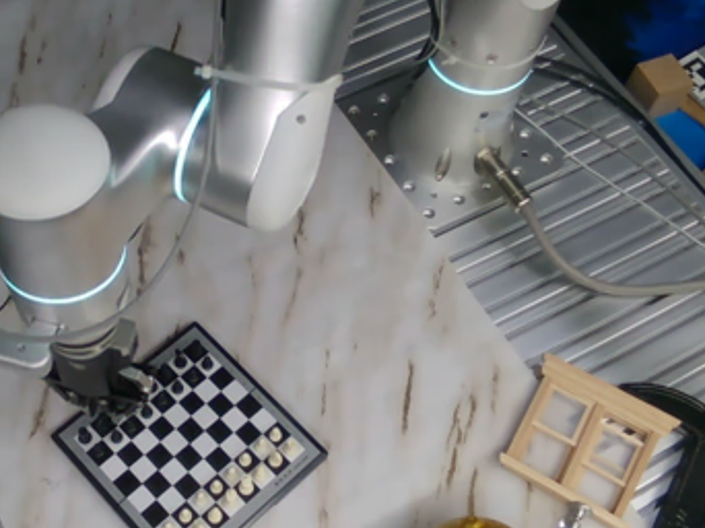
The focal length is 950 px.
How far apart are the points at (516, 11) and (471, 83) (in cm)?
11.4
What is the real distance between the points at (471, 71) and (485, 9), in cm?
8.7
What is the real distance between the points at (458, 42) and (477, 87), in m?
0.064
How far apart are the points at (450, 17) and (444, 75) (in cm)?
7.7
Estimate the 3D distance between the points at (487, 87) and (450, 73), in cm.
4.5
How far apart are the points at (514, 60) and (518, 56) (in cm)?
0.6
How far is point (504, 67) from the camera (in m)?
1.043
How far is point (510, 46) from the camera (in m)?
1.015
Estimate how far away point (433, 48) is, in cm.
107.9
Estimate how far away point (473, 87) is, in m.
1.074
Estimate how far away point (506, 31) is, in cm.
99.6
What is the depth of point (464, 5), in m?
0.997
